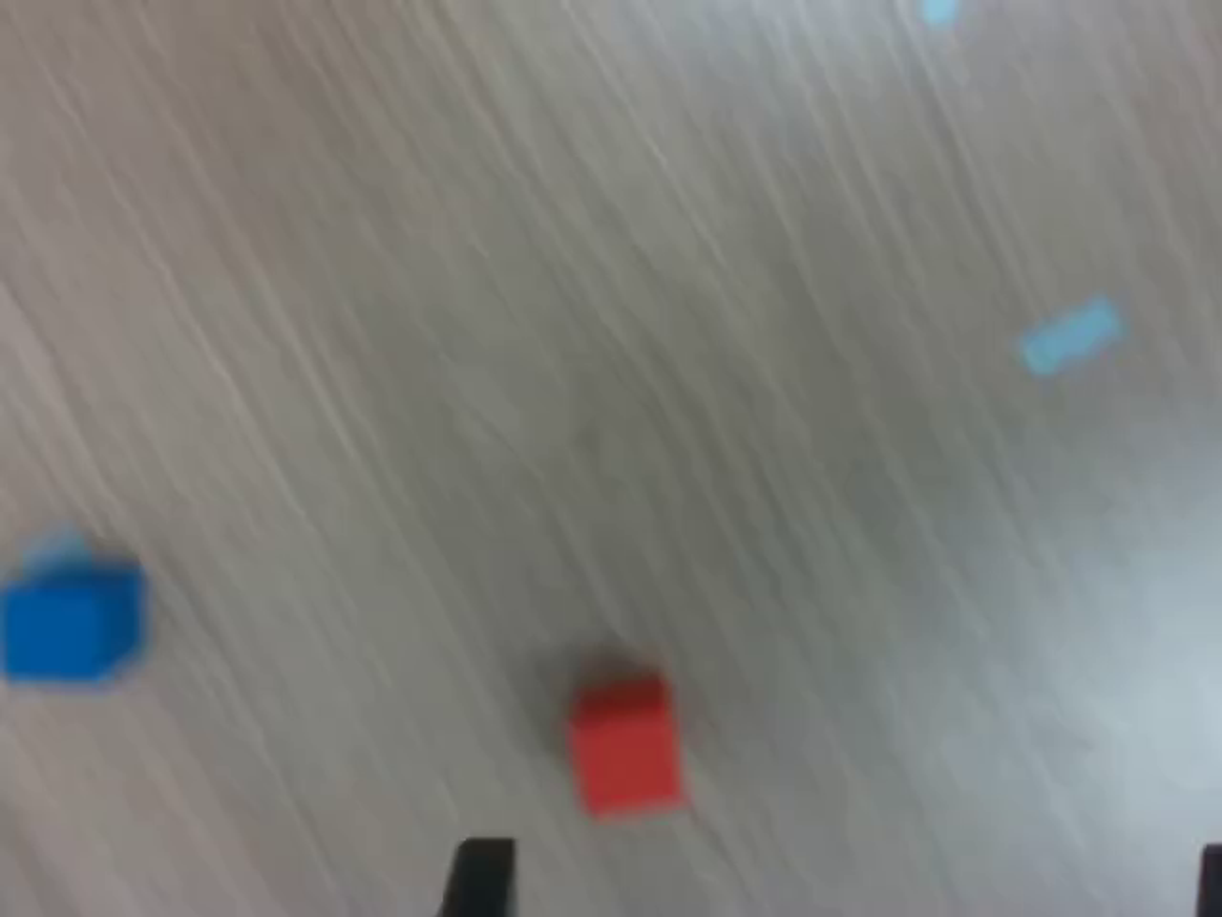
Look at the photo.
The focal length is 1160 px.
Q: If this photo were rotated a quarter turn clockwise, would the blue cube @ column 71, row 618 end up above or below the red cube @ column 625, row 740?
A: Above.
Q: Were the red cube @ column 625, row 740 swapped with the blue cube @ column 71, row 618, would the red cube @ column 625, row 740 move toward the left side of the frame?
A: Yes.
